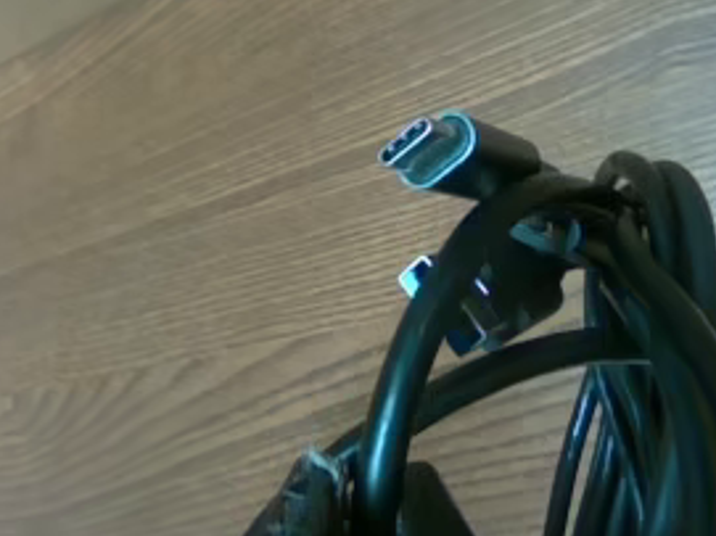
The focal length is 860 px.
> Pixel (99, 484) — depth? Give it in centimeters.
55.8 centimeters.
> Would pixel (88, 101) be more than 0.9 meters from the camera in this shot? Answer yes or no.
No.
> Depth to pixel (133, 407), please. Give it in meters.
Pixel (133, 407) sits about 0.547 meters away.
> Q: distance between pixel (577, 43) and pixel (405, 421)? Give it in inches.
About 13.3 inches, straight-line.
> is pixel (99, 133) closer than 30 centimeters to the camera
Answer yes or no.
No.
